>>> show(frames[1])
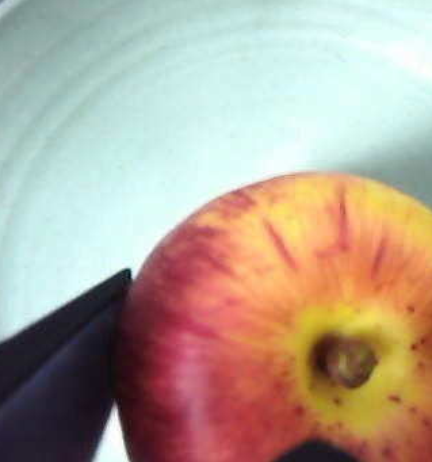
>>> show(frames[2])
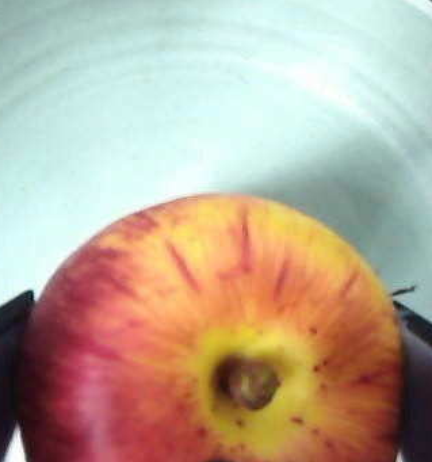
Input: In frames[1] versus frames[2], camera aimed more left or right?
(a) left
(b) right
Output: a
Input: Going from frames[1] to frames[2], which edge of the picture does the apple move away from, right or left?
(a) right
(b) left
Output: a
